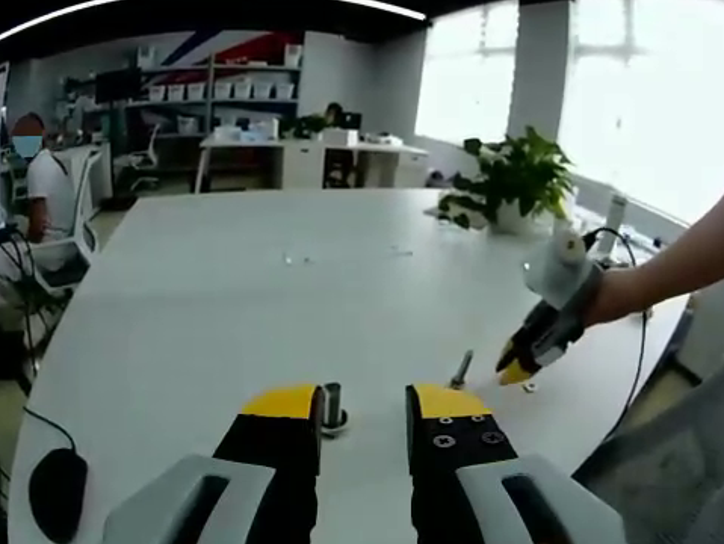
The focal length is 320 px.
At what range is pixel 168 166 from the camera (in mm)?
4280

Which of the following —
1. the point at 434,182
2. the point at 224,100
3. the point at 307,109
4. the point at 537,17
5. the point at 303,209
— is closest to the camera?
the point at 303,209

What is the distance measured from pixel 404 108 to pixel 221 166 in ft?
9.331

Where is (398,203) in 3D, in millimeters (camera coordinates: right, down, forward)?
(136, -255, 1168)

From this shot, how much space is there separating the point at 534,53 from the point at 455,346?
2.858 meters

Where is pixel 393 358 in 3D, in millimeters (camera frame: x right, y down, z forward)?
(44, 121, 432)

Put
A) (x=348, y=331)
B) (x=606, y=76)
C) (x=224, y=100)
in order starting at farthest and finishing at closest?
(x=224, y=100), (x=606, y=76), (x=348, y=331)

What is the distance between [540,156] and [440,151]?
116.65 inches

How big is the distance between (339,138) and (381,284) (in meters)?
2.641

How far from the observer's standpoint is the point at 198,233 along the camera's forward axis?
2.416 ft

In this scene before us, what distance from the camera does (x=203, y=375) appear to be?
13.88 inches

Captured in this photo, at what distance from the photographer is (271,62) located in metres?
4.337

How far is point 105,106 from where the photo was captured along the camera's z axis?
267.8 cm

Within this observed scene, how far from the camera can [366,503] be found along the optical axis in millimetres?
240

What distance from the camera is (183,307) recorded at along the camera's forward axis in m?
0.464

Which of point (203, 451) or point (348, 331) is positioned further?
point (348, 331)

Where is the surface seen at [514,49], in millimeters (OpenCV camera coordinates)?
(1444, -2028, 2183)

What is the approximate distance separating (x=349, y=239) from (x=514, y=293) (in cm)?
41.7

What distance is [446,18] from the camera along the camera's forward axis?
3.010m

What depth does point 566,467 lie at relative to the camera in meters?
0.262

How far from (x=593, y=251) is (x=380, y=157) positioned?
266.2 cm

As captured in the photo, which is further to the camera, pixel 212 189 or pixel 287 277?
pixel 212 189

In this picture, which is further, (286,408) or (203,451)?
(203,451)
